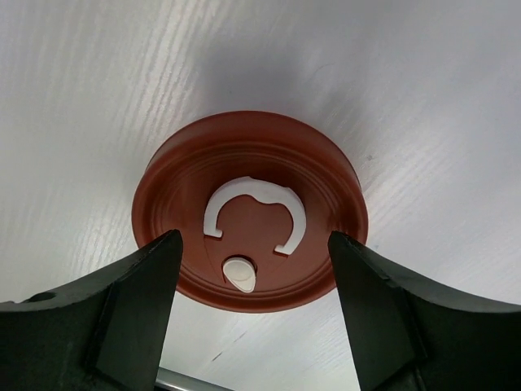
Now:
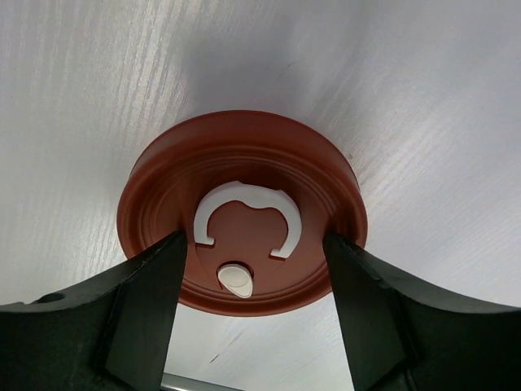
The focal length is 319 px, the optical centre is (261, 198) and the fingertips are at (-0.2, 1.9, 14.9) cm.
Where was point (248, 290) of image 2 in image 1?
[251, 285]
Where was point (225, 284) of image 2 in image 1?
[229, 278]
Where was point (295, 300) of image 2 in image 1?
[297, 297]
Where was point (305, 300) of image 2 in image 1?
[308, 297]
